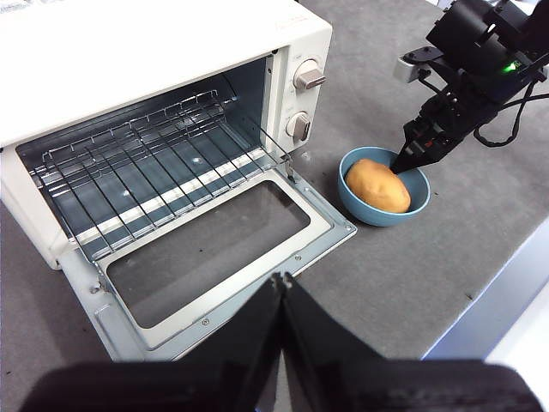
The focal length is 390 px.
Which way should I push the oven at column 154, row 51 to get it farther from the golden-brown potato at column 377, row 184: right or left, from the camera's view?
Left.
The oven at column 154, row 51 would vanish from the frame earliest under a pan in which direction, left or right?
Right.
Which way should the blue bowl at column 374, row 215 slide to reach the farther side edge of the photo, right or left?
Left.
